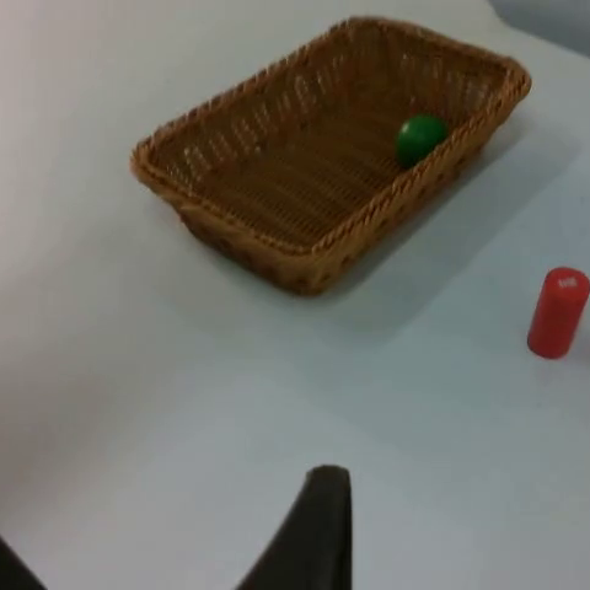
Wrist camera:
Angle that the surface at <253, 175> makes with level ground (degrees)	0
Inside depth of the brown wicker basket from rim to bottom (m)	0.056
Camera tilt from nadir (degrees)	43
